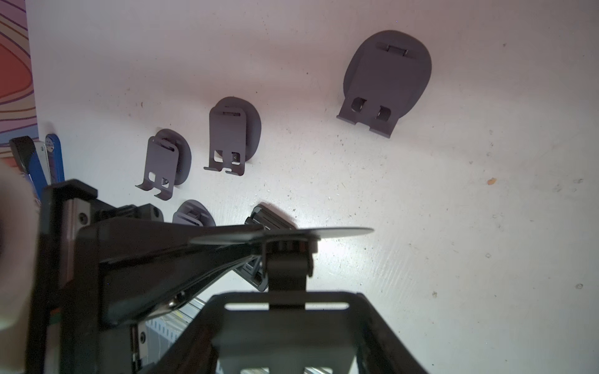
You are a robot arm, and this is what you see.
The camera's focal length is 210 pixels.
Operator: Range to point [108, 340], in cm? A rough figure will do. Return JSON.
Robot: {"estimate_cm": 9}
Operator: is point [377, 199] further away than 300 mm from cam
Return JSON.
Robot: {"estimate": false}
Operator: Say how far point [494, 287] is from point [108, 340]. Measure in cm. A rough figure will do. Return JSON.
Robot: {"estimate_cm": 35}
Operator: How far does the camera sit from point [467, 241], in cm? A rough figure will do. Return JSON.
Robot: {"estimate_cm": 24}
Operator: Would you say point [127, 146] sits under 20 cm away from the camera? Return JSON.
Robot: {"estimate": false}
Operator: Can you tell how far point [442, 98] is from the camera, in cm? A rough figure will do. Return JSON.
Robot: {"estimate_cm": 22}
